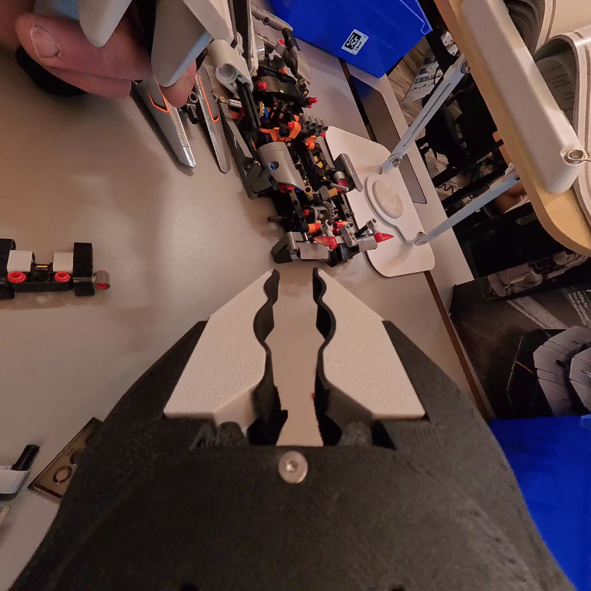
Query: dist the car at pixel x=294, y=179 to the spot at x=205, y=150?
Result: 3.5 in
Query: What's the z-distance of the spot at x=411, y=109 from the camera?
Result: 100.1 in
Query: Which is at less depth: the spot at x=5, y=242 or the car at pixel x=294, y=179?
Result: the spot at x=5, y=242
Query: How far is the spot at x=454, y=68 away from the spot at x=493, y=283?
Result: 10.6 in
